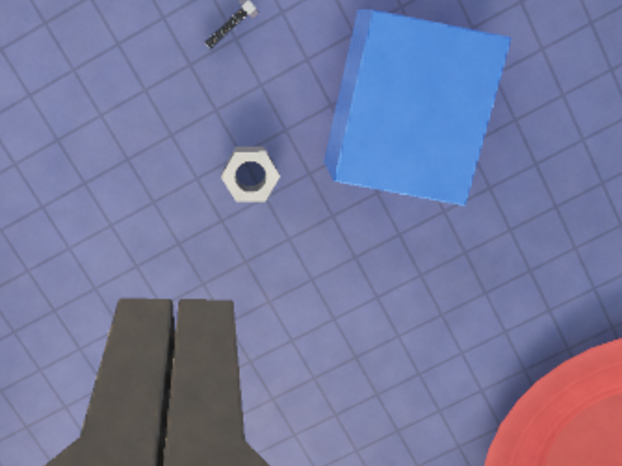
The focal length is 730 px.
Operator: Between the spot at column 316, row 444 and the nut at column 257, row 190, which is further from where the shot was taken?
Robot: the spot at column 316, row 444
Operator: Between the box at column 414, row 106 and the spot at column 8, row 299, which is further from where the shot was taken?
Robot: the spot at column 8, row 299
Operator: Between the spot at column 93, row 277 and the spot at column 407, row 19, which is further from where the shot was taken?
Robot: the spot at column 93, row 277
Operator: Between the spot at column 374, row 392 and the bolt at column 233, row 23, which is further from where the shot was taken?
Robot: the spot at column 374, row 392
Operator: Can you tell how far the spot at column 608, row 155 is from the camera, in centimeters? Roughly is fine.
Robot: ~40 centimetres
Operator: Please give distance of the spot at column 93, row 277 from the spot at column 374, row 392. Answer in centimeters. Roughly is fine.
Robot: ~17 centimetres
